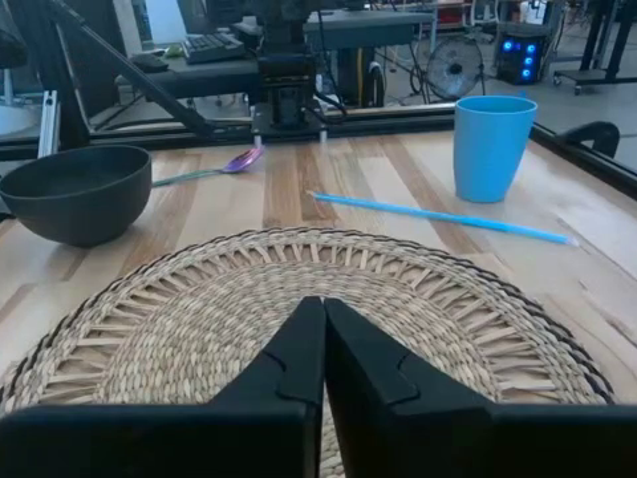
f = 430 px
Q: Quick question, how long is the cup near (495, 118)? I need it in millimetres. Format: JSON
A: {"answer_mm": 121}
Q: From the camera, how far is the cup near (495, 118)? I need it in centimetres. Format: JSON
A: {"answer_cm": 43}
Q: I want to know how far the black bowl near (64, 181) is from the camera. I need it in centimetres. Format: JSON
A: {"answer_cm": 52}
